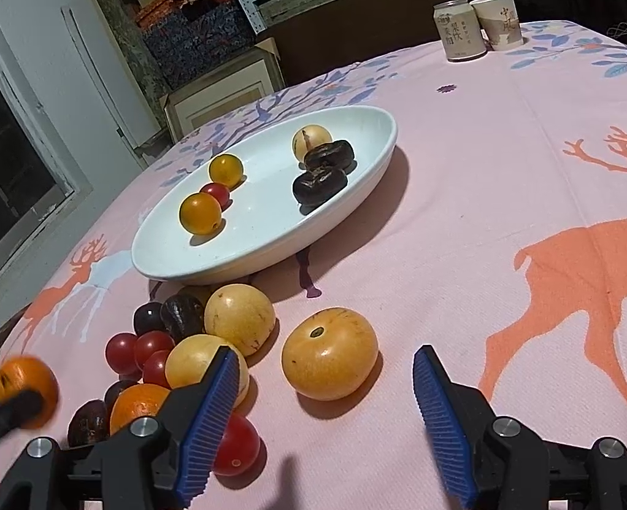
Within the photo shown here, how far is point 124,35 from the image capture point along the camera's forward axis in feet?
4.778

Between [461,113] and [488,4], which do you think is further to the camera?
[488,4]

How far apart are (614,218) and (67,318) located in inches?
19.33

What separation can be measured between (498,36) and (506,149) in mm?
332

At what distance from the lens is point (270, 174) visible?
15.10 inches

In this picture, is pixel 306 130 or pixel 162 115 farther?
pixel 162 115

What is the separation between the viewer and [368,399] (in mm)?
155

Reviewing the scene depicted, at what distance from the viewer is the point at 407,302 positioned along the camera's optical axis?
189mm

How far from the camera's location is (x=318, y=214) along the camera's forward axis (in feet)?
0.712

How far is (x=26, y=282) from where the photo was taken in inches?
43.24

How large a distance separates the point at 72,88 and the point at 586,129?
68.68 inches

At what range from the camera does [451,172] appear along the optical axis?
10.35 inches

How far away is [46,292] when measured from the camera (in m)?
0.431

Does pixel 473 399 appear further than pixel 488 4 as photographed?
No

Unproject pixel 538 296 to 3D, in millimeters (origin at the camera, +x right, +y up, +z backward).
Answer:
(104, -19, -153)

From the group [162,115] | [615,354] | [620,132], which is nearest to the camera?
[615,354]

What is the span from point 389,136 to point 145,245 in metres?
0.233

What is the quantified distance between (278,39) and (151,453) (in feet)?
5.125

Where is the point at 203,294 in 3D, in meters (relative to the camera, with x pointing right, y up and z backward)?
(-0.075, -0.026, -0.248)

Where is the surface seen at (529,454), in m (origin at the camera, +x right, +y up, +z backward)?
(0.044, -0.041, -0.060)

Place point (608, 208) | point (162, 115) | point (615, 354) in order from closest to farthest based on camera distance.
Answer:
point (615, 354) → point (608, 208) → point (162, 115)

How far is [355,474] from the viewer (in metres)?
0.129

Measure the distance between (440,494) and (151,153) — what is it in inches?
72.49
